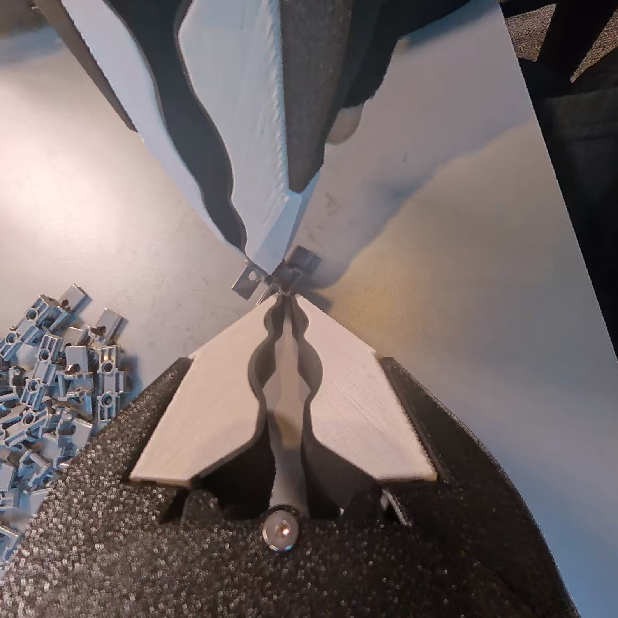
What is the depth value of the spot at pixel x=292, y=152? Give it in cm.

7.7

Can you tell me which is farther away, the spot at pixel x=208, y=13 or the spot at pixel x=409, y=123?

spot at pixel x=409, y=123

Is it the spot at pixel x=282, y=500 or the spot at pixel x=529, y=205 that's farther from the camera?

spot at pixel x=529, y=205

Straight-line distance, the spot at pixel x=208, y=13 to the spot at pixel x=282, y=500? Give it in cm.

16.0

